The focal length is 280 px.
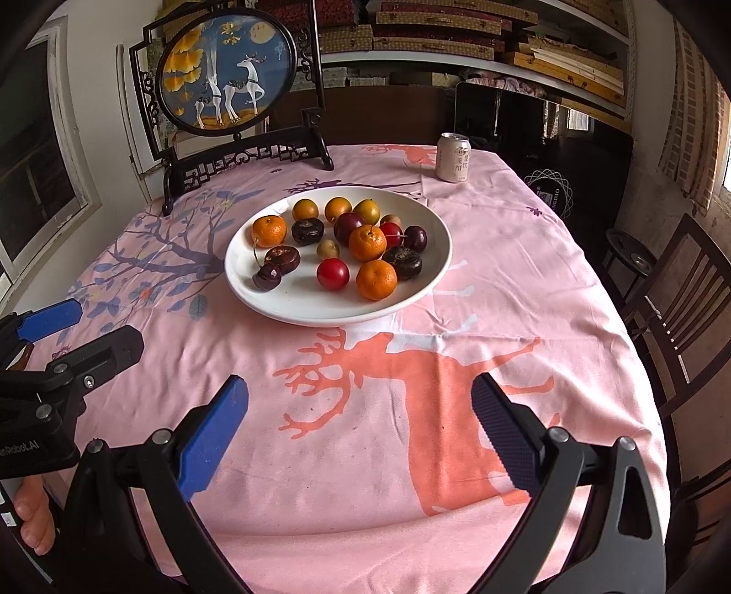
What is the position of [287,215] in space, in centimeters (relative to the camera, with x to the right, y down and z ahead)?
(-10.3, -11.5, 37.0)

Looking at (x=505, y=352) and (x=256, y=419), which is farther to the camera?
(x=505, y=352)

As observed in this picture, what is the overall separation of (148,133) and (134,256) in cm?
28.8

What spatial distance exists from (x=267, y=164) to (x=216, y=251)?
362 mm

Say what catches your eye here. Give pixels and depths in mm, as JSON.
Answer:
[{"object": "drink can", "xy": [453, 158], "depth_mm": 452}, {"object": "white plate", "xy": [425, 279], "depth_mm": 269}, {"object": "red plum", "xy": [332, 273], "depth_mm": 268}, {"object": "pink tablecloth", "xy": [366, 480], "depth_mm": 164}]

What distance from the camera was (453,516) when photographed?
0.428 ft

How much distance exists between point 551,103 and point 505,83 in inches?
9.09

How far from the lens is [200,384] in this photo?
0.216 m

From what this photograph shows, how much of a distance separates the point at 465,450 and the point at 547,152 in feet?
4.215

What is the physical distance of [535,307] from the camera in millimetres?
256

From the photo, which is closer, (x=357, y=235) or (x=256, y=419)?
(x=256, y=419)

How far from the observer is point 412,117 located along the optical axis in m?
1.013

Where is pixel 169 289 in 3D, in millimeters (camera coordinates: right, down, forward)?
(-252, -12, 305)

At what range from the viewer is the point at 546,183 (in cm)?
100.0

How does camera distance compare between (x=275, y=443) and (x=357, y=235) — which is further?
(x=357, y=235)

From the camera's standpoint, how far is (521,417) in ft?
0.243

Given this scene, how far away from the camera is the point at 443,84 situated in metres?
0.964

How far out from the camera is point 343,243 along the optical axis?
32.9 cm
